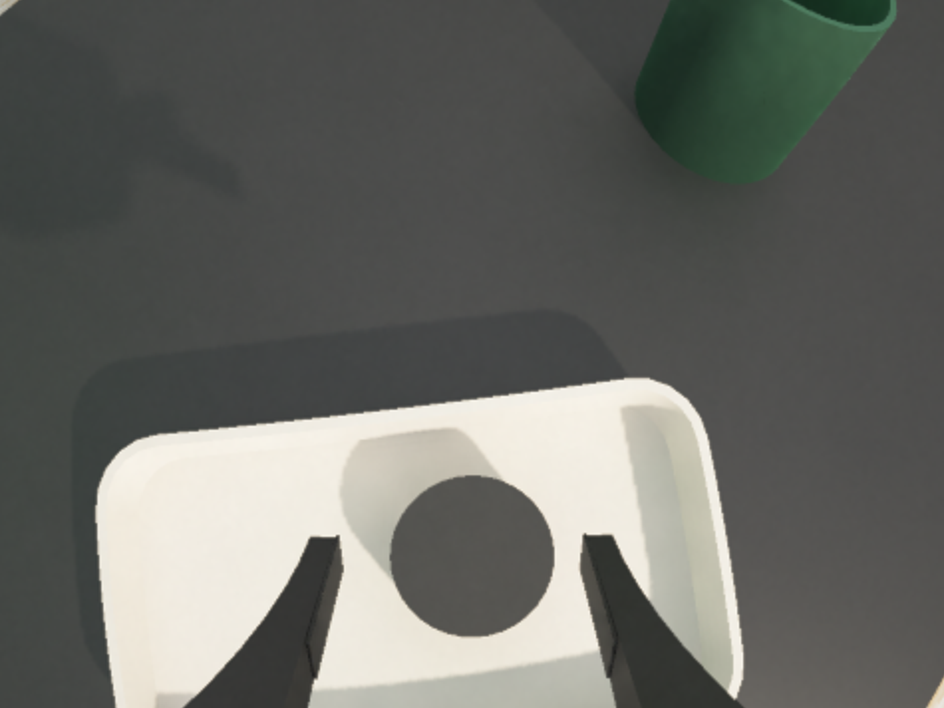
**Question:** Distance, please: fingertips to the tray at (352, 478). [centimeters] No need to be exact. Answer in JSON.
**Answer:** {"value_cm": 12}

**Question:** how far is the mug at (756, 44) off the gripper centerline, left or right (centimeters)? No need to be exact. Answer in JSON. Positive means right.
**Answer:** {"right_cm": 11}

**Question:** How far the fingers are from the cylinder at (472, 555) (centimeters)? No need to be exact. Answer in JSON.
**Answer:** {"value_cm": 9}

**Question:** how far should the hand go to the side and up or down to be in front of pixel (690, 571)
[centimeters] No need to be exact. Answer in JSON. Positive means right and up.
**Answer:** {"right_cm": 9, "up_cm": -8}

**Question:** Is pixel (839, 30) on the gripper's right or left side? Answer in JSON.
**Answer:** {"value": "right"}

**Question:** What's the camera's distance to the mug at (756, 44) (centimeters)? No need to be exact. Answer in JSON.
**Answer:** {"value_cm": 20}

